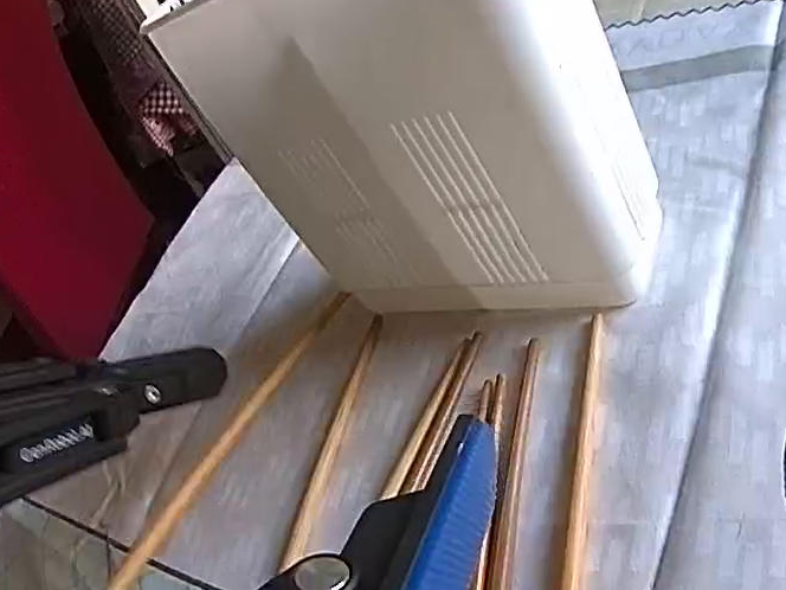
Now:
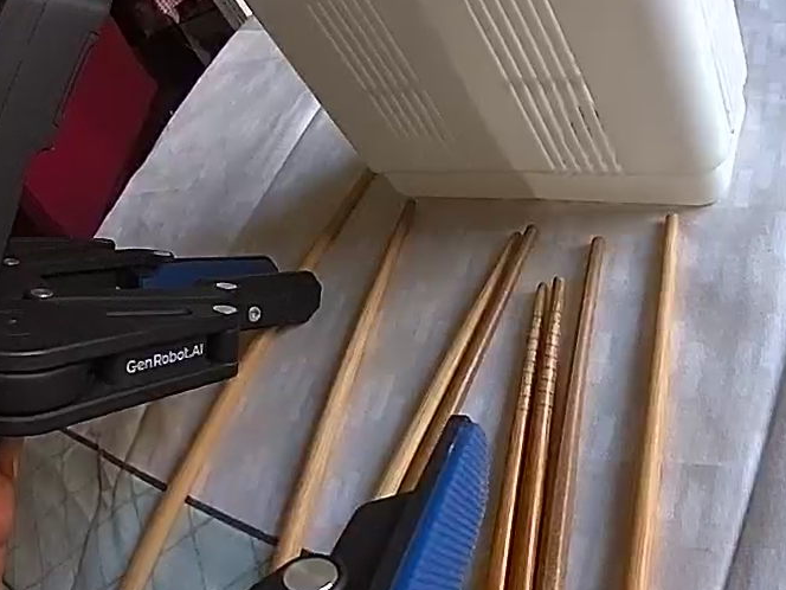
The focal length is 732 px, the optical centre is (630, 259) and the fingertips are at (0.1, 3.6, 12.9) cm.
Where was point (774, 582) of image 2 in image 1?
out of view
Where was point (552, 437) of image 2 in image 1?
[496, 506]
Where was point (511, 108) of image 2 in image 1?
[450, 230]
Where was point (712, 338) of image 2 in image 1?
[629, 417]
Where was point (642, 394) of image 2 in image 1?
[570, 468]
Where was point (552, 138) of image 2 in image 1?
[487, 254]
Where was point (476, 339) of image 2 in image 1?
[433, 429]
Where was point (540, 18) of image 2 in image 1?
[462, 152]
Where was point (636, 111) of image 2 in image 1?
[551, 229]
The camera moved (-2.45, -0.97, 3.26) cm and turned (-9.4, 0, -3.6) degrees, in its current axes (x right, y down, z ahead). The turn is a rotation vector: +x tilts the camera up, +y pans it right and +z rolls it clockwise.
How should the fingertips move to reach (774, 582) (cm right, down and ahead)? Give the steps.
In image 1: out of view, so can't triangulate
Depth: about 15.8 cm
Right of the camera: about 3.4 cm
Down from the camera: about 7.6 cm
Offset = (right, down, depth) - fingertips = (3.4, 7.6, 15.8) - (0.1, 3.6, 12.9) = (3.3, 4.0, 2.9) cm
Would closing now pinch that exact spot? no
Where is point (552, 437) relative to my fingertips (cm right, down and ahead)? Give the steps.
In image 1: (496, 506)
Lens distortion: too large to triangulate
Depth: about 19.5 cm
Right of the camera: about -2.1 cm
Down from the camera: about 4.9 cm
Offset = (right, down, depth) - fingertips = (-2.1, 4.9, 19.5) - (0.1, 3.6, 12.9) = (-2.2, 1.3, 6.6) cm
Would closing now pinch that exact spot? no
